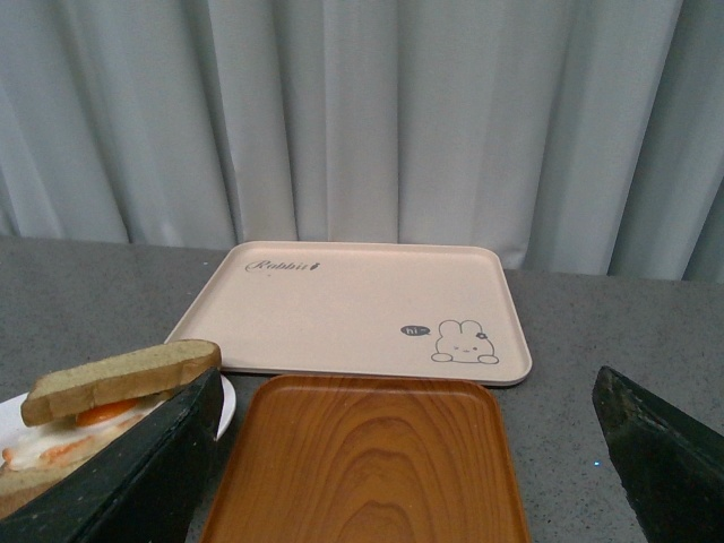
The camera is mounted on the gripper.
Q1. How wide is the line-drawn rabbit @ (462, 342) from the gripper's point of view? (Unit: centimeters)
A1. 6cm

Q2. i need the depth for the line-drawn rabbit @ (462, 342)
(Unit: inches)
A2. 19in

